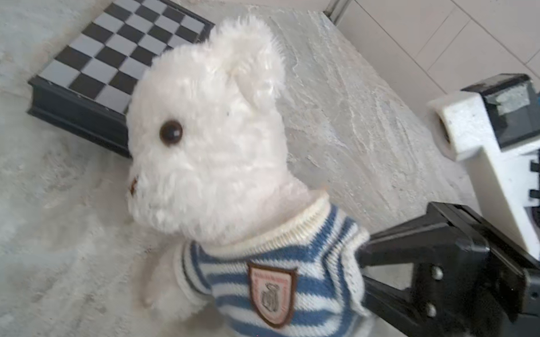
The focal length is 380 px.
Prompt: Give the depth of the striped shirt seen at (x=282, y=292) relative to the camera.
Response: 9 inches

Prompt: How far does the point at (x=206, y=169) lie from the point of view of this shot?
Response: 9 inches

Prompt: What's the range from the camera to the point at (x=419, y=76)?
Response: 32 inches

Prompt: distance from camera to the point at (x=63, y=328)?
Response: 11 inches

